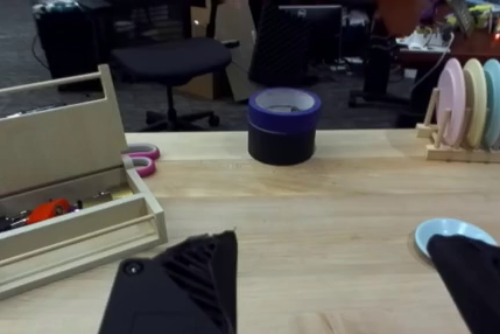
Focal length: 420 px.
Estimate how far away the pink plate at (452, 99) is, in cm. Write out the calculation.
Physical size: about 10.8 cm
Opposite edges: (447, 144), (455, 59)
Size in the image = sqrt((455 - 447)^2 + (144 - 59)^2) = 85 px
Depth = focal length * physical size / size in the image = 420 * 10.8 / 85 = 53.4 cm
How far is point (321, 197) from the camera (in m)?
0.514
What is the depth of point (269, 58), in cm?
280.2
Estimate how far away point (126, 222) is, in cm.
44.6
